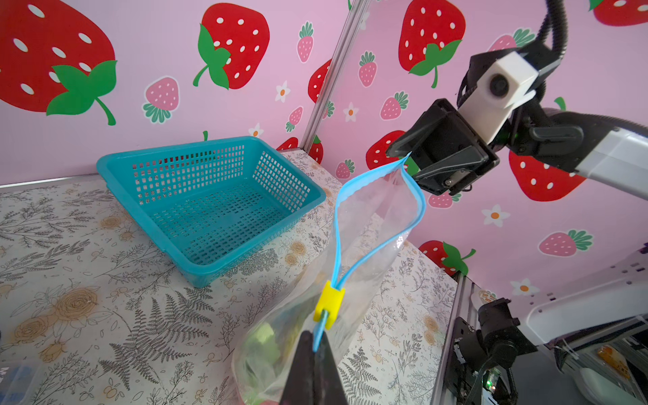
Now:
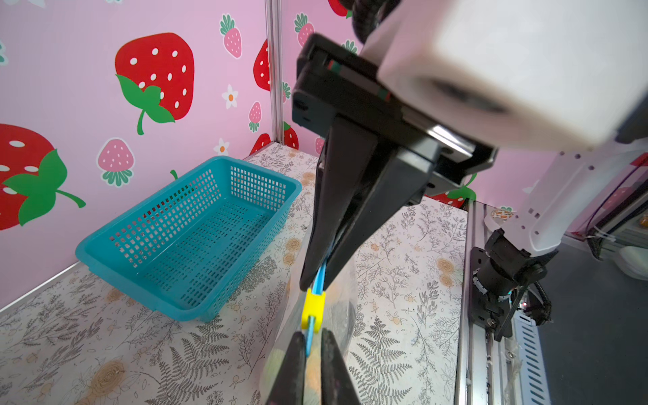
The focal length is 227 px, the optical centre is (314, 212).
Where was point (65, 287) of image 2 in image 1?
[60, 194]
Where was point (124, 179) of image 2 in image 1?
[160, 118]
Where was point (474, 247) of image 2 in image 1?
[458, 317]
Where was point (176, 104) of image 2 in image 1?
[236, 75]
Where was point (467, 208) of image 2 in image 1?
[457, 279]
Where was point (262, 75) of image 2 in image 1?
[315, 87]
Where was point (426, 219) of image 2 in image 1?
[421, 275]
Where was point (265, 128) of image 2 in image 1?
[298, 133]
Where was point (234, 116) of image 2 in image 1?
[277, 109]
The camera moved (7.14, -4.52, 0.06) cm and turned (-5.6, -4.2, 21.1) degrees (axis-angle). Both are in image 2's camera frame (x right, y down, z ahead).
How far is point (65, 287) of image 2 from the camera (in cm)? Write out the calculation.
Match in image 1: (60, 194)
Lens distortion: small
Corrected for the turn = (60, 194) rotated by (5.6, 4.2, -21.1) degrees = (102, 257)
Disparity in x = 102 - 65 = 37 px
Pixels from centre = 102 - 314 = -212 px
Depth = (focal length · move right - pixels from centre · move ahead) / disparity = (227 · 7.14 - (-212) · 0.06) / 37 = (1620.78 - (-12.72)) / 37 = 1633.5 / 37 = 44.1 cm
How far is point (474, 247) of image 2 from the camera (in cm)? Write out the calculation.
Match in image 1: (458, 317)
Lens distortion: small, but non-square pixels can throw off triangulation
Depth by eye ≈ 55.8 cm
